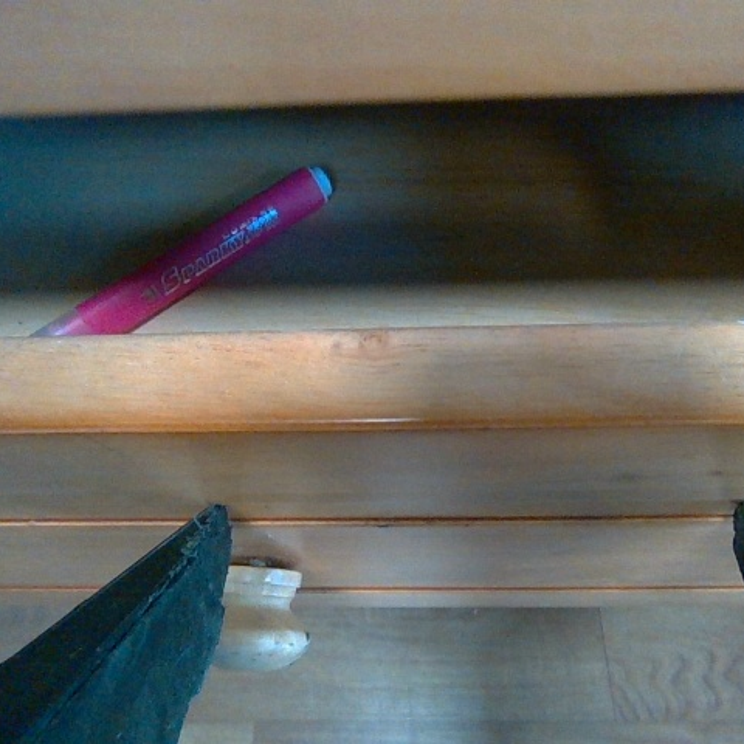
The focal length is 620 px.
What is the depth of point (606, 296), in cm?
21.0
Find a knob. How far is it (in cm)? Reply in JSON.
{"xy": [264, 617], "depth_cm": 10.8}
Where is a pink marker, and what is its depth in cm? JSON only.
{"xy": [183, 267], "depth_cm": 21.5}
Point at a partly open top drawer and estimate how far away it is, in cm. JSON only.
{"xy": [391, 382], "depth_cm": 7.5}
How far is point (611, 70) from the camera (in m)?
0.083
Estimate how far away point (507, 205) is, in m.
0.233
